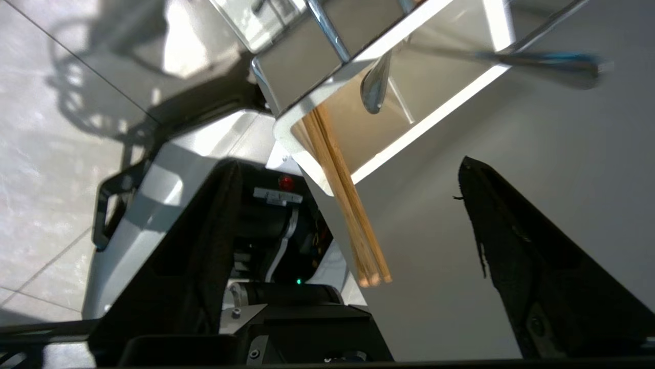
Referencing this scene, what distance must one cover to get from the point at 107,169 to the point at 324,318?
0.63 metres

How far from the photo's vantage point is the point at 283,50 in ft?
1.07

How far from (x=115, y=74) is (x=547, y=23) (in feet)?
2.40

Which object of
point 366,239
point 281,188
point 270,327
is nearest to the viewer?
point 366,239

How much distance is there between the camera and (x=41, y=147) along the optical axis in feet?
2.26

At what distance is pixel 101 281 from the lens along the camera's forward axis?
2.076 ft

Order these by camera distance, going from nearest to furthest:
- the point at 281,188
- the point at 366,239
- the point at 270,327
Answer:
the point at 366,239, the point at 270,327, the point at 281,188

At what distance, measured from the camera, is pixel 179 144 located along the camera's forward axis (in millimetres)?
541

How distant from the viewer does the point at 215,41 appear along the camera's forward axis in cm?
69.7

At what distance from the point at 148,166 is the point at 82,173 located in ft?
1.04

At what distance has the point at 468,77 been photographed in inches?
9.22

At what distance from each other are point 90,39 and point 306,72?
0.60 metres

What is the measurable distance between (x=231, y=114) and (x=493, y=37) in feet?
1.42

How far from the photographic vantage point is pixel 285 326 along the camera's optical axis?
1.336ft

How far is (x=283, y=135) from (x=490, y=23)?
0.15m

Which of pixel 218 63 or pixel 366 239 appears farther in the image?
pixel 218 63

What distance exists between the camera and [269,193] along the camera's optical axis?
657mm

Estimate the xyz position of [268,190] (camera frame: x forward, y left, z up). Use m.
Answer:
(0.650, 0.114, -0.004)

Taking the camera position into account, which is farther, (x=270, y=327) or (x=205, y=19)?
(x=205, y=19)

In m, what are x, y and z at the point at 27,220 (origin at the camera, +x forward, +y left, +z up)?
(0.760, 0.691, -0.073)

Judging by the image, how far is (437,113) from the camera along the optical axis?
0.24 metres

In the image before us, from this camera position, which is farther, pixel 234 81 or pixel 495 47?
pixel 234 81

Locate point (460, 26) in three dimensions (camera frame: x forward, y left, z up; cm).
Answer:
(23.4, -9.6, 11.6)
